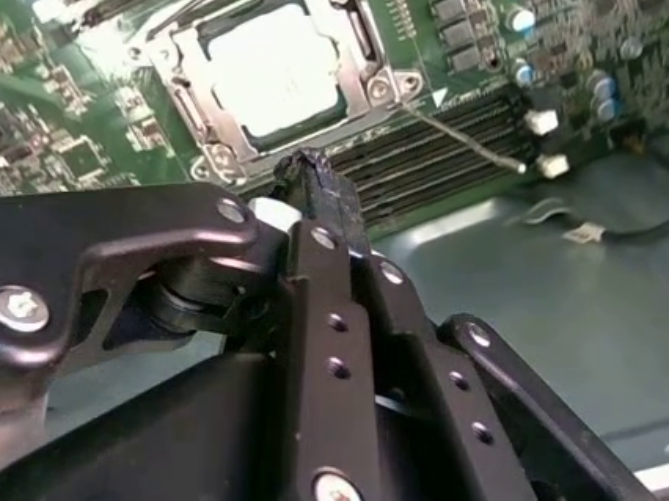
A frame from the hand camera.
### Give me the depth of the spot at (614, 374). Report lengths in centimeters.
Approx. 19.3 cm

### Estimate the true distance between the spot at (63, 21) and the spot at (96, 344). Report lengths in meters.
Approx. 0.176 m

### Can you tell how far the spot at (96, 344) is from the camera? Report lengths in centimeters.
Approx. 9.9 cm

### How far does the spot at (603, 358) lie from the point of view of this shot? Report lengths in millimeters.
Approx. 199 mm

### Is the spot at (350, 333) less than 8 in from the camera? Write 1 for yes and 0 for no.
1

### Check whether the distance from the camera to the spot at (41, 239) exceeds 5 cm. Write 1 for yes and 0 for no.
1

